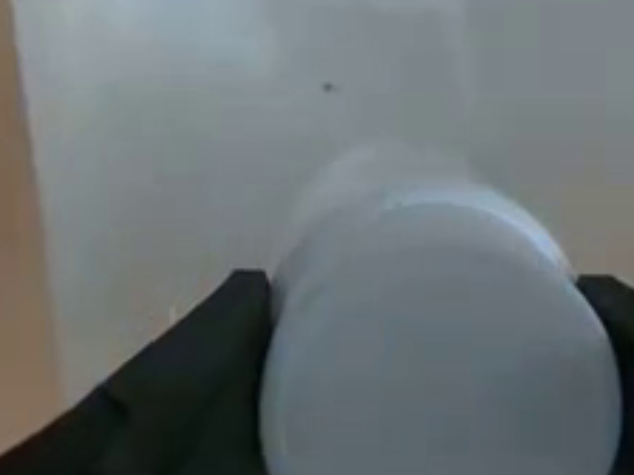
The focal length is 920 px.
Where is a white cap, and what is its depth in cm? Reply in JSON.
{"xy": [442, 400], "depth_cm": 8.4}
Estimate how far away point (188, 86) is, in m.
0.166
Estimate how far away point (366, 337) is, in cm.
8.3
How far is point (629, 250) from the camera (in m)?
0.172
